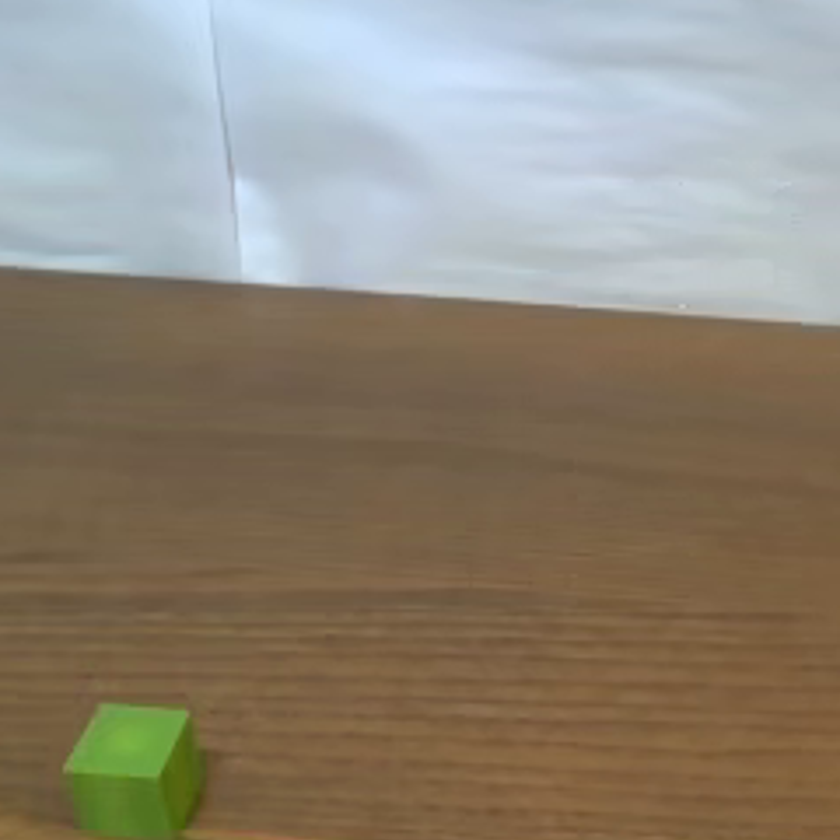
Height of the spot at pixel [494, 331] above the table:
0.0cm
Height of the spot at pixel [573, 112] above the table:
10.5cm
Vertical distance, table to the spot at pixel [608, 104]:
11.1cm
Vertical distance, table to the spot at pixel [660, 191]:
6.9cm
